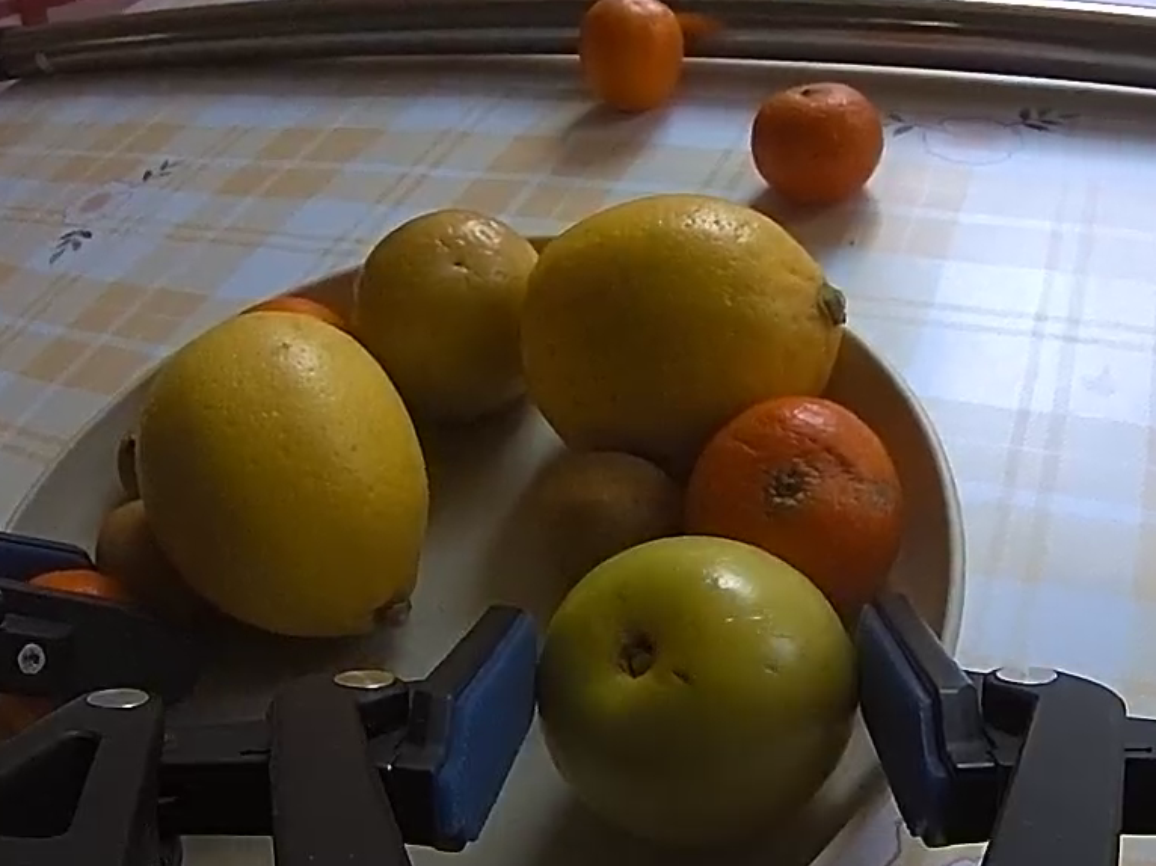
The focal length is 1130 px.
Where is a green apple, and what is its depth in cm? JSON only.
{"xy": [696, 684], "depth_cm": 13.2}
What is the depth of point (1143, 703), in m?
0.18
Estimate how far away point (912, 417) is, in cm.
20.8
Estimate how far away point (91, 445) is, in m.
0.23
